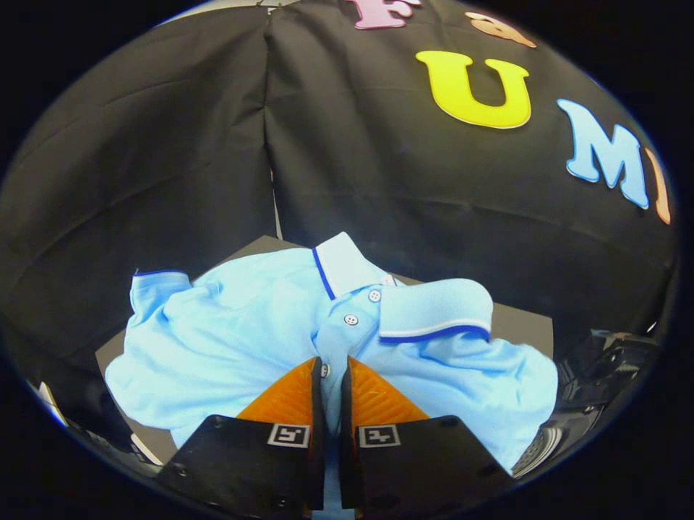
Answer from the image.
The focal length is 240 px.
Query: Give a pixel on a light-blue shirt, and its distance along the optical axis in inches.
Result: (215,347), 5.5 in
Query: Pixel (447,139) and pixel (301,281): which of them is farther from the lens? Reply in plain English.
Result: Looking at pixel (447,139) and pixel (301,281), the one further back is pixel (447,139).
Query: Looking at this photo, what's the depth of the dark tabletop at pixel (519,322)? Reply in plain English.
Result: In this image, the depth of the dark tabletop at pixel (519,322) is roughly 6.5 in.
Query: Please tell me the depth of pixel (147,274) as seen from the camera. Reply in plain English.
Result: The camera depth at pixel (147,274) is 6.4 in.
